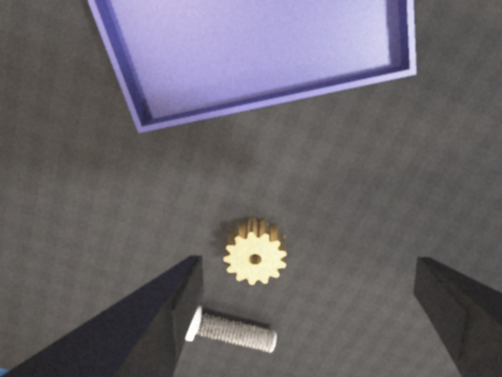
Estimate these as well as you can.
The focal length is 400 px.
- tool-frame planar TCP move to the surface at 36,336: 19 centimetres to the left / 11 centimetres down
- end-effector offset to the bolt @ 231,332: 5 centimetres to the left / 10 centimetres down / 12 centimetres forward
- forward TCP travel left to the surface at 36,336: 13 centimetres
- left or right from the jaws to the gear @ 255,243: Left
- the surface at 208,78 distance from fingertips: 13 centimetres
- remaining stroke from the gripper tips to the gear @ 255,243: 10 centimetres
